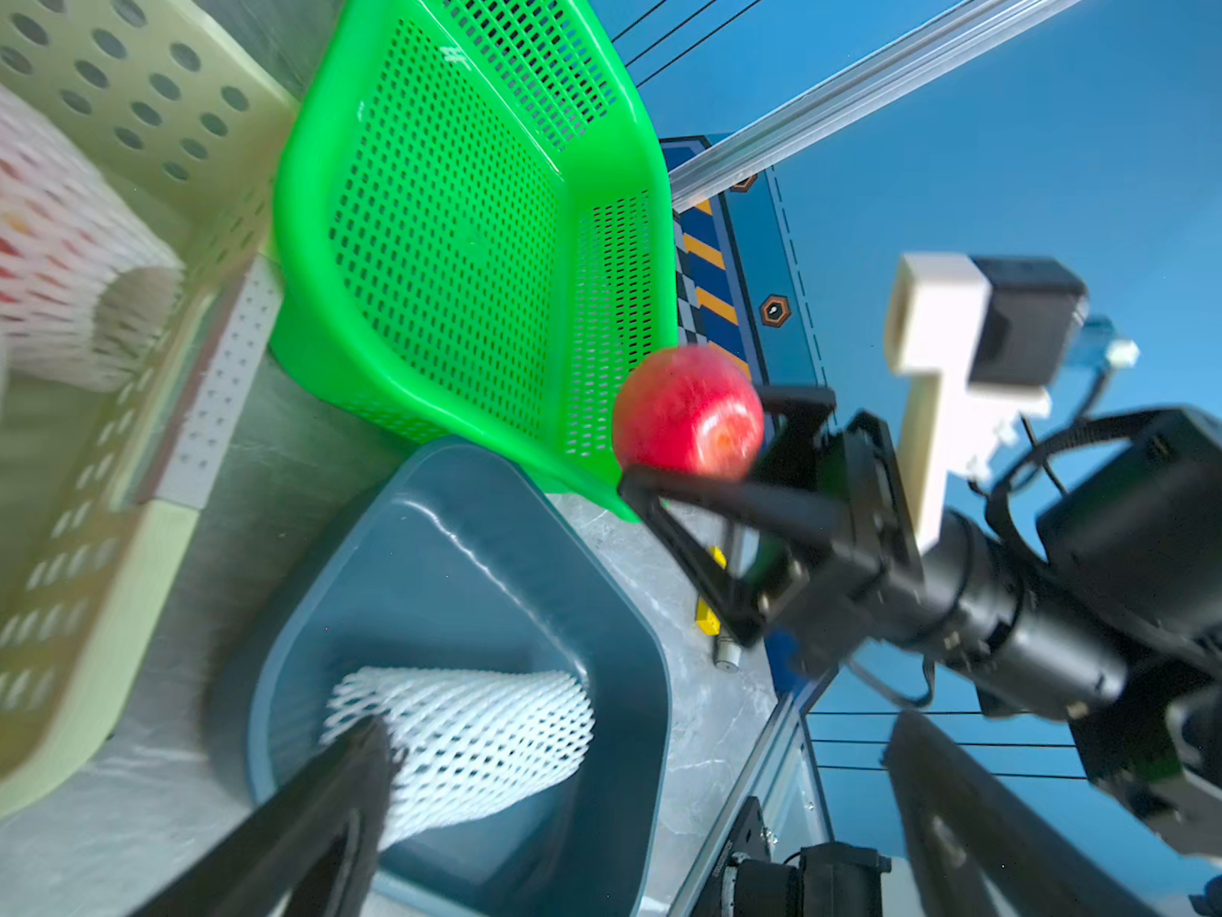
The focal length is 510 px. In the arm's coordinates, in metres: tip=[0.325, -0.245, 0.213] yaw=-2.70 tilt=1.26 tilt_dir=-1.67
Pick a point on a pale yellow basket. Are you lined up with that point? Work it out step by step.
Pale yellow basket: at (46, 600)
Where the gripper would land if lowered straight down: (271, 743)
Offset right in the picture ~ -0.061 m
Offset up in the picture ~ 0.031 m
Picture right, in the arm's axes = (cos(yaw), sin(yaw)) = (cos(-2.70), sin(-2.70)) = (-0.904, -0.427)
Picture up, in the arm's axes = (-sin(yaw), cos(yaw)) = (0.427, -0.904)
Move = offset right * picture right + offset up * picture up = -0.061 * (-0.904, -0.427) + 0.031 * (0.427, -0.904) = (0.068, -0.002) m
Target = tip + move = (0.325, -0.245) + (0.068, -0.002) = (0.393, -0.247) m
Distance to move = sqrt(0.068**2 + (-0.002)**2) = 0.068 m
Lined up (within 0.02 m)? 0.068 >= 0.02, so no
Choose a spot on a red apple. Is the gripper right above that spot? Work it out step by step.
Red apple: at (687, 406)
Where the gripper would land if lowered straight down: (271, 743)
Offset right in the picture ~ 0.055 m
Offset up in the picture ~ 0.104 m
Picture right, in the arm's axes = (cos(yaw), sin(yaw)) = (cos(-2.70), sin(-2.70)) = (-0.904, -0.427)
Picture up, in the arm's axes = (-sin(yaw), cos(yaw)) = (0.427, -0.904)
Move = offset right * picture right + offset up * picture up = 0.055 * (-0.904, -0.427) + 0.104 * (0.427, -0.904) = (-0.005, -0.118) m
Target = tip + move = (0.325, -0.245) + (-0.005, -0.118) = (0.320, -0.363) m
Distance to move = sqrt((-0.005)**2 + (-0.118)**2) = 0.118 m
Lined up (within 0.02 m)? 0.118 >= 0.02, so no
